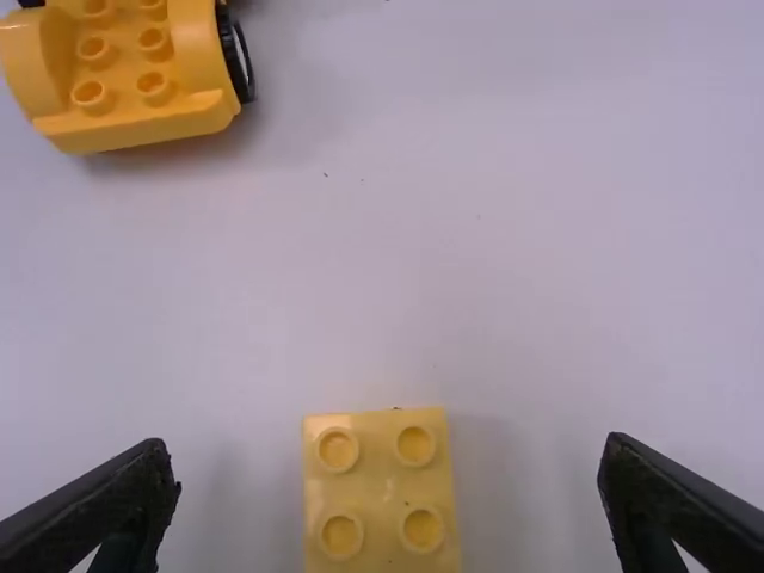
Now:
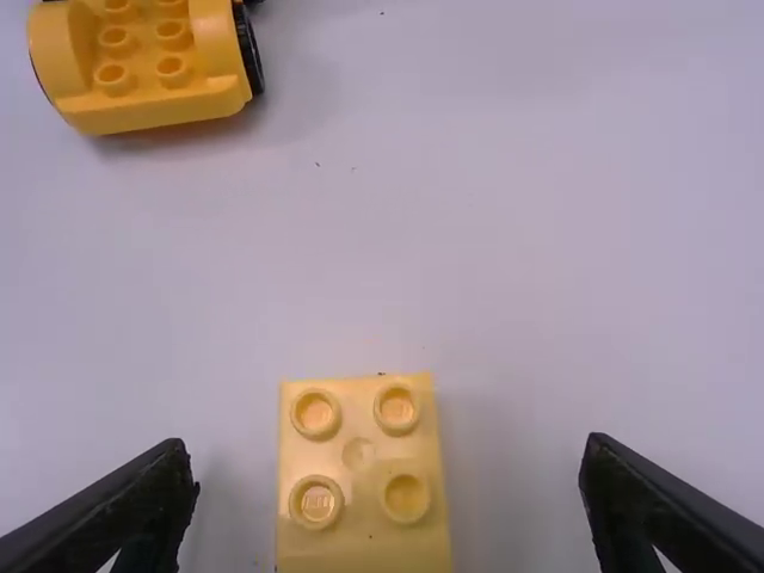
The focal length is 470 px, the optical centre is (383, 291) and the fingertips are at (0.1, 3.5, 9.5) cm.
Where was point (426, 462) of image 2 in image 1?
[442, 497]
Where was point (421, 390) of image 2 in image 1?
[436, 428]
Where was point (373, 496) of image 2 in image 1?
[392, 529]
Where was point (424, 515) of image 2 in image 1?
[440, 546]
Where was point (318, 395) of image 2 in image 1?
[340, 434]
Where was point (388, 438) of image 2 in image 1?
[406, 474]
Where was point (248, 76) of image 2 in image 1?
[236, 89]
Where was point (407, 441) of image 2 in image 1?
[423, 476]
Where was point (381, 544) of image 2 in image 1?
[400, 569]
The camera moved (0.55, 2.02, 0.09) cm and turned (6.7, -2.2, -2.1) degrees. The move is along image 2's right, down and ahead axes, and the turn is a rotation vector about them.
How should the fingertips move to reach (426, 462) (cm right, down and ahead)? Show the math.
Same point in image 1: (442, 497)
Lens distortion: small
Without the rotation = (442, 497) rotated by (-6.7, 2.2, 2.1) degrees = (456, 570)
Parallax in y = 570 - 462 = 108 px
Pixels from centre = 570 - 291 = 279 px
Depth = (focal length * move down - pixels from centre * move ahead) / parallax = (470 * 2.02 - 279 * 0.09) / 108 = (949.4 - 25.11) / 108 = 924.29 / 108 = 8.6 cm
Right of the camera = (x - centre x) * depth / focal length = (426 - 383) * 8.6 / 470 = 0.8 cm
Down from the camera = (y - centre y) * depth / focal length = (462 - 291) * 8.6 / 470 = 3.1 cm
Offset = (right, down, depth) - fingertips = (0.8, 3.1, 8.6) - (0.1, 3.5, 9.5) = (0.7, -0.4, -0.9) cm
Between the fingers? yes
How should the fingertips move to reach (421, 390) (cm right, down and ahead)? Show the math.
Same point in image 1: (436, 428)
Lens distortion: small
Without the rotation = (436, 428) rotated by (-6.7, 2.2, 2.1) degrees = (451, 493)
Parallax in y = 493 - 390 = 103 px
Pixels from centre = 493 - 291 = 202 px
Depth = (focal length * move down - pixels from centre * move ahead) / parallax = (470 * 2.02 - 202 * 0.09) / 103 = (949.4 - 18.18) / 103 = 931.22 / 103 = 9.0 cm
Right of the camera = (x - centre x) * depth / focal length = (421 - 383) * 9.0 / 470 = 0.7 cm
Down from the camera = (y - centre y) * depth / focal length = (390 - 291) * 9.0 / 470 = 1.9 cm
Offset = (right, down, depth) - fingertips = (0.7, 1.9, 9.0) - (0.1, 3.5, 9.5) = (0.6, -1.6, -0.5) cm
Between the fingers? maybe
